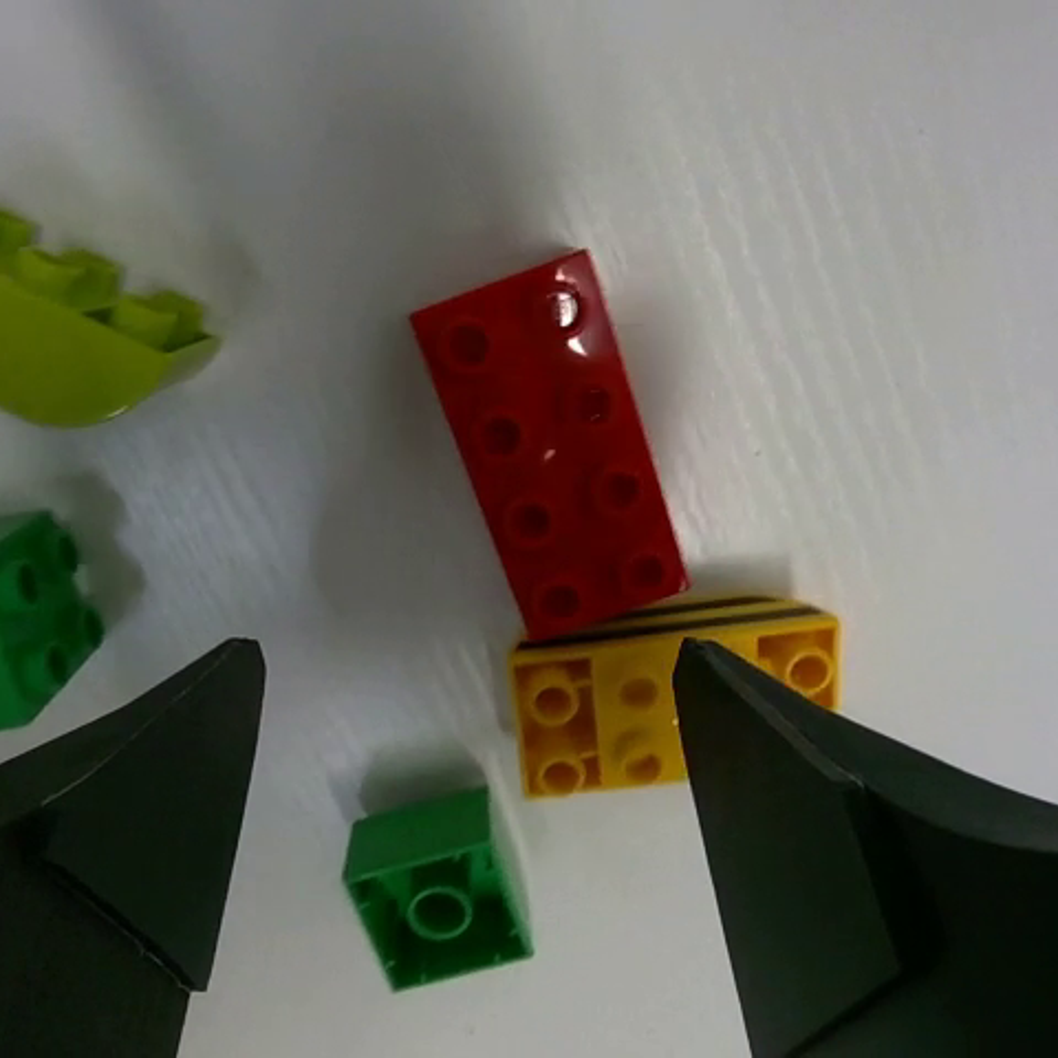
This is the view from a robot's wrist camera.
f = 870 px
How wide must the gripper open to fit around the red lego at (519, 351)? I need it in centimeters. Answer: 3.0 centimeters
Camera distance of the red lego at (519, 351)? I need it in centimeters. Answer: Its depth is about 14.3 centimeters.
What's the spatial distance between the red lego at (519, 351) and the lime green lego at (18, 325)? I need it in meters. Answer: approx 0.077 meters
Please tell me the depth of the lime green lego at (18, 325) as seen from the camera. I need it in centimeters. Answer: About 13.0 centimeters.
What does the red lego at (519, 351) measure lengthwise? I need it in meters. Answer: Looks like 0.062 meters.
